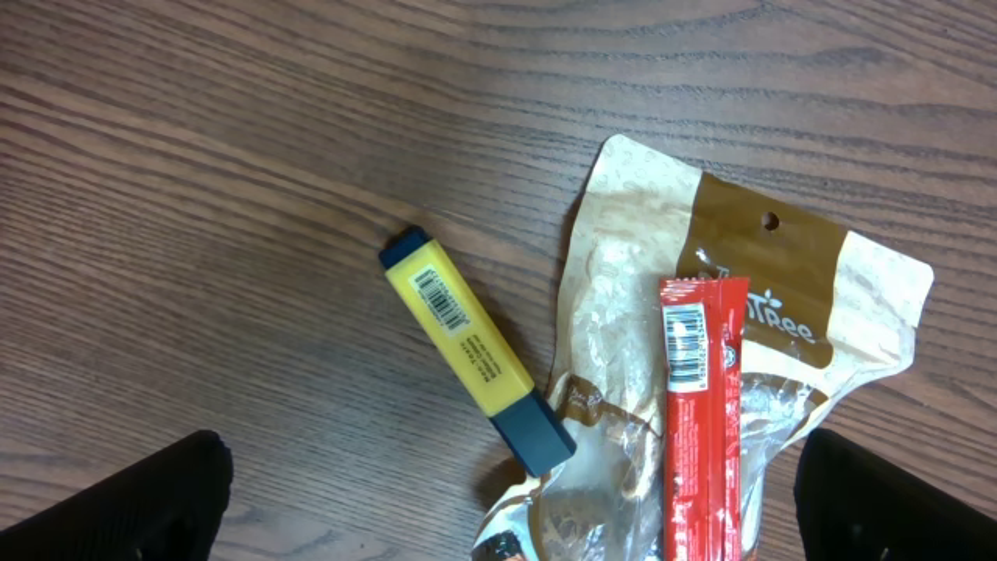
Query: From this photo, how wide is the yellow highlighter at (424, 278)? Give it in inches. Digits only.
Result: 0.9
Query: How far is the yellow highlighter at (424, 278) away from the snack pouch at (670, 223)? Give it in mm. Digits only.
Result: 101
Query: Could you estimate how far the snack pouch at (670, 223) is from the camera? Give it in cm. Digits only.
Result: 20.3
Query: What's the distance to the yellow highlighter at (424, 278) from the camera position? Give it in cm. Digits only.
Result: 20.4
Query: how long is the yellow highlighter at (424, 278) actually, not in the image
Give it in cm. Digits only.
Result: 11.6
